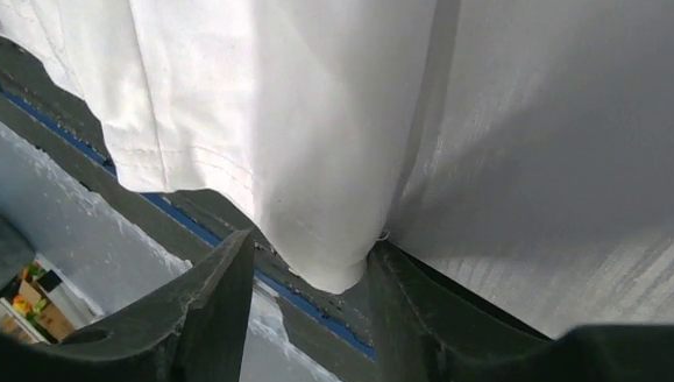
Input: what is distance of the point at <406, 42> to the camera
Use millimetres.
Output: The point at <406, 42> sits about 93 millimetres away.
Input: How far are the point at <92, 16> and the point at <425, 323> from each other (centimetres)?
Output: Estimated: 12.3 centimetres.
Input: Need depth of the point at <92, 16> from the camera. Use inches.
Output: I'd estimate 5.4 inches.
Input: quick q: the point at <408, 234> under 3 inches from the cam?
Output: No.
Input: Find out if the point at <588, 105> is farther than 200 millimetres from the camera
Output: No.
